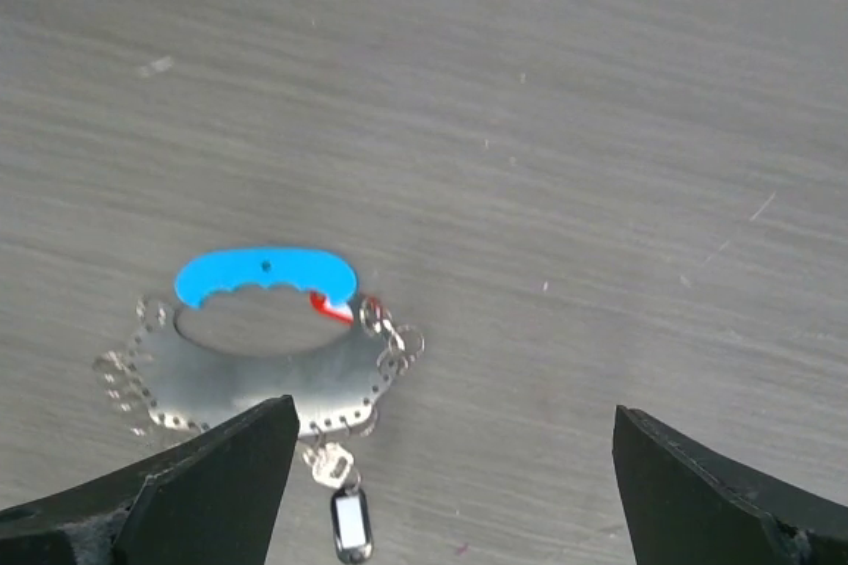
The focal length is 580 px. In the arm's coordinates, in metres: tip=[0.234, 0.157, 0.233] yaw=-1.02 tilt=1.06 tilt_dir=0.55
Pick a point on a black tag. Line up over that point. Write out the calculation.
Black tag: pixel (349, 502)
Where the gripper would land: (455, 445)
Error right in the picture ≈ -0.064 m
Error up in the picture ≈ -0.035 m
Picture right, in the arm's axes = (cos(yaw), sin(yaw)) = (cos(-1.02), sin(-1.02)) = (0.523, -0.852)
Picture up, in the arm's axes = (-sin(yaw), cos(yaw)) = (0.852, 0.523)
Move = error right × picture right + error up × picture up = -0.064 × (0.523, -0.852) + (-0.035) × (0.852, 0.523) = (-0.063, 0.036) m
Goal = tip + move = (0.234, 0.157) + (-0.063, 0.036) = (0.171, 0.193) m
Length of the move = √((-0.063)² + 0.036²) = 0.073 m
Already lined up (within 0.02 m)? 0.073 ≥ 0.02, so no
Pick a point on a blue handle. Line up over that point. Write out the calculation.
Blue handle: pixel (310, 270)
Where the gripper would land: (455, 445)
Error right in the picture ≈ -0.094 m
Error up in the picture ≈ 0.111 m
Picture right, in the arm's axes = (cos(yaw), sin(yaw)) = (cos(-1.02), sin(-1.02)) = (0.523, -0.852)
Picture up, in the arm's axes = (-sin(yaw), cos(yaw)) = (0.852, 0.523)
Move = error right × picture right + error up × picture up = -0.094 × (0.523, -0.852) + 0.111 × (0.852, 0.523) = (0.045, 0.138) m
Goal = tip + move = (0.234, 0.157) + (0.045, 0.138) = (0.279, 0.295) m
Length of the move = √(0.045² + 0.138²) = 0.145 m
Already lined up (within 0.02 m)? 0.145 ≥ 0.02, so no
